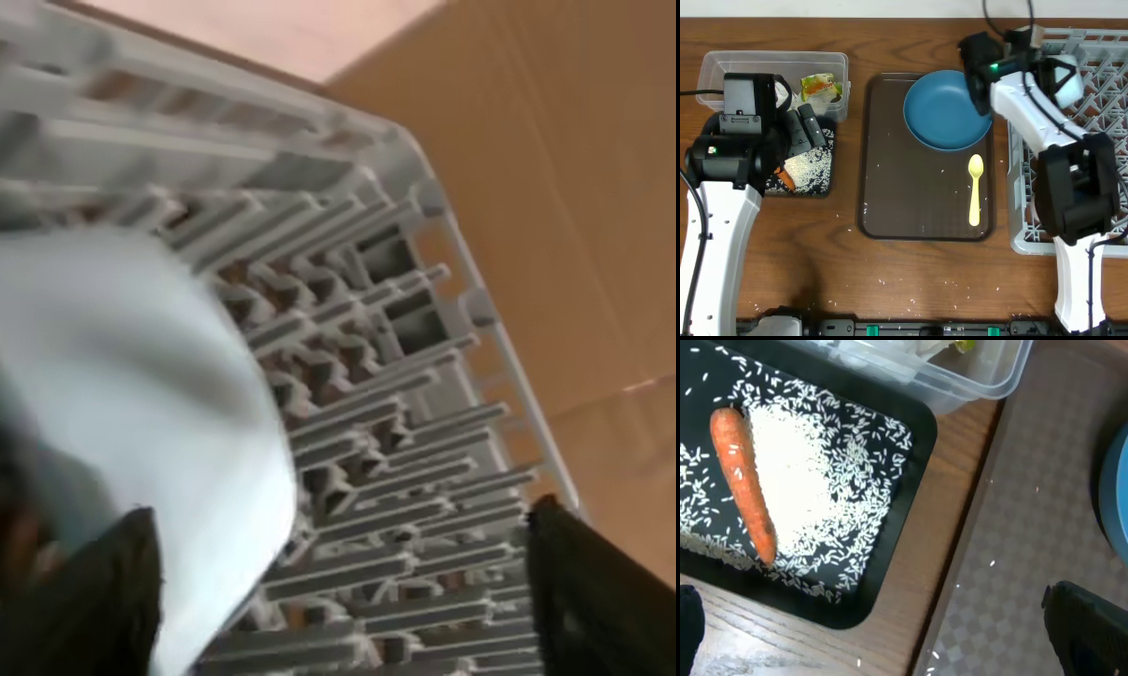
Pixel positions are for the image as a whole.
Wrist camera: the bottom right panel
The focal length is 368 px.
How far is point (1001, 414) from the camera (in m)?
0.343
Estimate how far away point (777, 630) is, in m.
0.301
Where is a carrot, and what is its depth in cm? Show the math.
Location: (742, 484)
Opposite edges: (723, 408), (769, 566)
Span in the image = √((769 - 723)² + (566 - 408)²) = 165 px
True span ≈ 13.0 cm
Distance = focal length · true span / span in the image = 368 · 13.0 / 165 = 29.0 cm
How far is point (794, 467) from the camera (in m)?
0.312
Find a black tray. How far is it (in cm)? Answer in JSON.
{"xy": [872, 576], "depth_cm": 30.1}
